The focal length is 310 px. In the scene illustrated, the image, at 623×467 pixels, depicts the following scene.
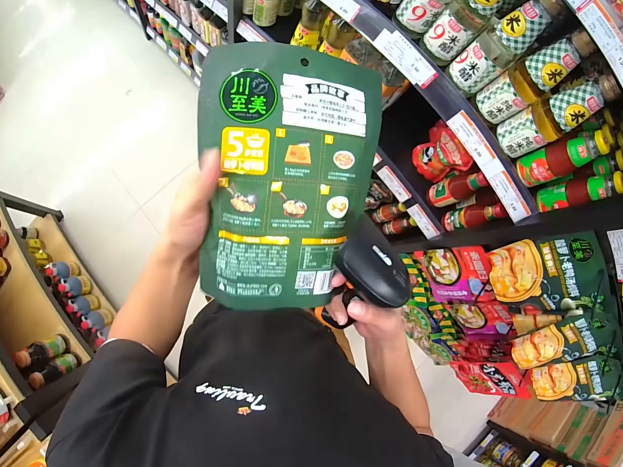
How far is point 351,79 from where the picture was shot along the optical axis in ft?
0.918

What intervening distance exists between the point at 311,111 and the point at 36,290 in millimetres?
966

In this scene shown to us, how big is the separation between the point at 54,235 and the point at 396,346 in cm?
136.5

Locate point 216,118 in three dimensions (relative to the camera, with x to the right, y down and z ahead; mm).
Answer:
(-80, -98, 245)

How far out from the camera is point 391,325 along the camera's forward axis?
32.8 cm

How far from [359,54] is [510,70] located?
29.3 centimetres

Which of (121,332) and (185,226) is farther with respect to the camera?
(121,332)

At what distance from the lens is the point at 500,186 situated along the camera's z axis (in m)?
0.450

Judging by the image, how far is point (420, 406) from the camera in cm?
39.9

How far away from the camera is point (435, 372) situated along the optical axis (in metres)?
1.753

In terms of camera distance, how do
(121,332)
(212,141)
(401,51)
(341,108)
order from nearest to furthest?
(212,141) < (341,108) < (121,332) < (401,51)

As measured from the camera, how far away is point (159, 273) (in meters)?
0.307

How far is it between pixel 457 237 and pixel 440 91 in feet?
1.147

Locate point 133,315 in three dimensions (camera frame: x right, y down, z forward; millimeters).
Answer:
(-208, 99, 316)

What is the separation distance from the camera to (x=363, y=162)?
0.308 metres

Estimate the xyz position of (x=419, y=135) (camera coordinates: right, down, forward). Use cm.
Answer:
(42.8, -37.8, 113.3)

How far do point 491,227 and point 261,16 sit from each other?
0.712m

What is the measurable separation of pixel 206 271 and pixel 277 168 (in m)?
0.122

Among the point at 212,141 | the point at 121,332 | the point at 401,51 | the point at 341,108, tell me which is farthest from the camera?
the point at 401,51

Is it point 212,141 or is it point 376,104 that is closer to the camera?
point 212,141

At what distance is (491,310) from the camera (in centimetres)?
65.9

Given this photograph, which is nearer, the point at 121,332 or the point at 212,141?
the point at 212,141

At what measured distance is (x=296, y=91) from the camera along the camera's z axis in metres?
0.258
